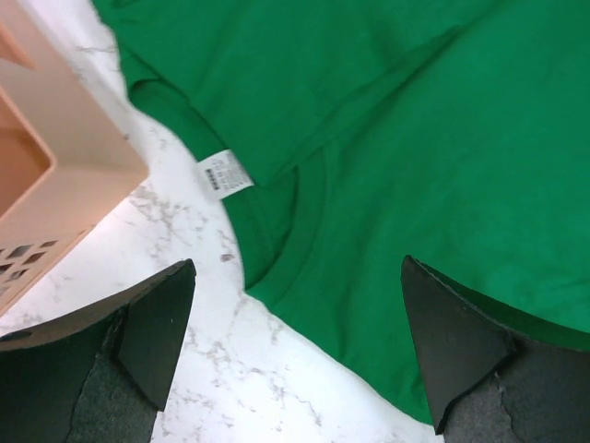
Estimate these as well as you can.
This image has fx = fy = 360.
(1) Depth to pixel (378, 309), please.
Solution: approximately 25.2 centimeters
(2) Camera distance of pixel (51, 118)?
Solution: approximately 20.8 centimeters
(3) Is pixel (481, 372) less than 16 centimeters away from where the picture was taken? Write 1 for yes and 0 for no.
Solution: 1
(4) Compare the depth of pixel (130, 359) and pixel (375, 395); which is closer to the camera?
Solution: pixel (130, 359)
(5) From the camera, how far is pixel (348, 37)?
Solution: approximately 23.5 centimeters
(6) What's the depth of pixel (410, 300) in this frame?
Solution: approximately 13.7 centimeters
